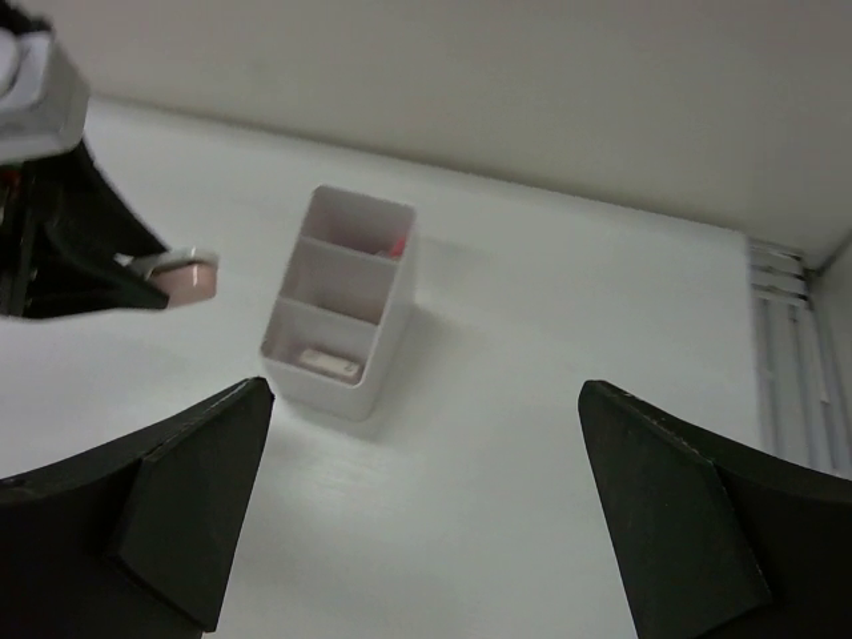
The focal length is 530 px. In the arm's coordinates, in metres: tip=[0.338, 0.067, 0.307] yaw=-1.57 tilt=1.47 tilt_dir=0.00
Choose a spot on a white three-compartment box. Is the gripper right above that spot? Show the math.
White three-compartment box: at (344, 302)
Where the gripper would land: (416, 574)
Gap right in the image ≈ -0.072 m
Gap up in the image ≈ 0.230 m
Image right, in the arm's axes = (cos(yaw), sin(yaw)) = (cos(-1.57), sin(-1.57)) = (0.001, -1.000)
Image up, in the arm's axes = (-sin(yaw), cos(yaw)) = (1.000, 0.001)
Move = gap right · image right + gap up · image up = -0.072 · (0.001, -1.000) + 0.230 · (1.000, 0.001) = (0.230, 0.072) m
New position = tip + move = (0.338, 0.067) + (0.230, 0.072) = (0.568, 0.139) m
Length of the move = √(0.230² + 0.072²) = 0.241 m
Lined up (within 0.02 m)? 0.241 ≥ 0.02, so no
